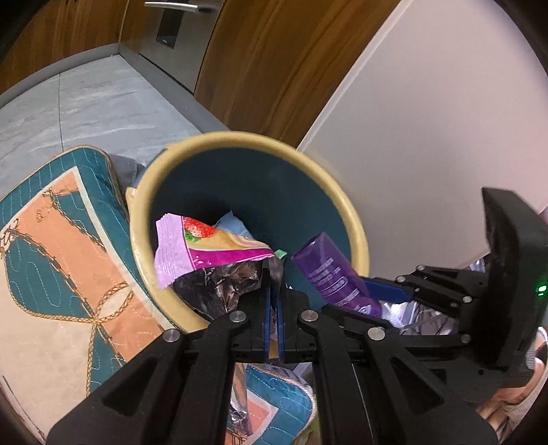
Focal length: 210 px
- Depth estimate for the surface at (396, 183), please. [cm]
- I'd estimate 23.4 cm.
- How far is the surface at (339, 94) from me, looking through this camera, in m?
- I'd estimate 0.221 m.
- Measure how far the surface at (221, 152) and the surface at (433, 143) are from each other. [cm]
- Straight line: 26.1 cm.
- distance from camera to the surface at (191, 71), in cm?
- I'd say 48.7 cm.
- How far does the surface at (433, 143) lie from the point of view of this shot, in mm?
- Estimated at 176 mm.
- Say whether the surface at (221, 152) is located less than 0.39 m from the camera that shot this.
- Yep
